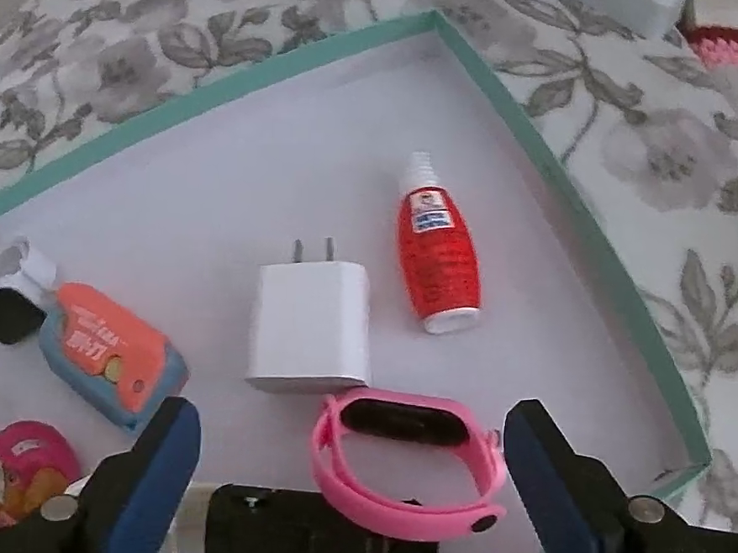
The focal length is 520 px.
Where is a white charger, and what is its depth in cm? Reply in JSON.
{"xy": [309, 330], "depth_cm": 17.1}
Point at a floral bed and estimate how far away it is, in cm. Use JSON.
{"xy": [658, 144], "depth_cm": 21.3}
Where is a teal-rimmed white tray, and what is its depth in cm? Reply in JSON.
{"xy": [535, 291], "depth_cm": 19.1}
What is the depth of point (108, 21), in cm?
33.5
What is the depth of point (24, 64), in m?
0.338
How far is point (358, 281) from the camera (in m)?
0.180
